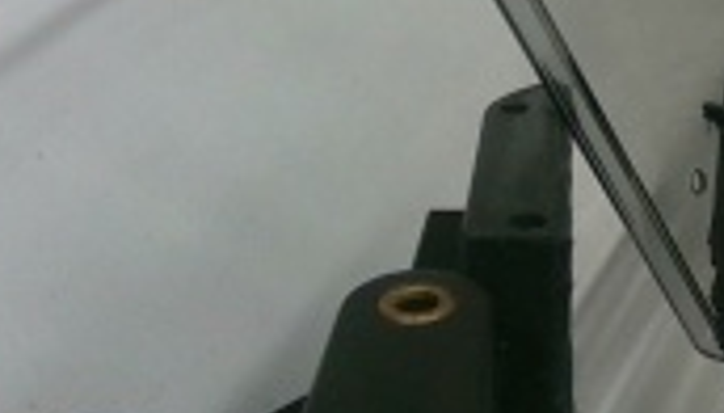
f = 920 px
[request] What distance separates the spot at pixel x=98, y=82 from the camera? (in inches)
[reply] I'd estimate 7.3 in.
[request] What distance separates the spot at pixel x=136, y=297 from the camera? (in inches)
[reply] I'd estimate 6.4 in.
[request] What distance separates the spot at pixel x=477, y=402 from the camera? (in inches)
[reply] I'd estimate 2.4 in.
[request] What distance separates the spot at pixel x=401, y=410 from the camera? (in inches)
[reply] I'd estimate 2.4 in.
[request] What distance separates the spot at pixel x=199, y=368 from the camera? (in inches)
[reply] I'd estimate 6.1 in.
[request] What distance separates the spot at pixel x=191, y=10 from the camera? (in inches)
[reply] I'd estimate 7.7 in.
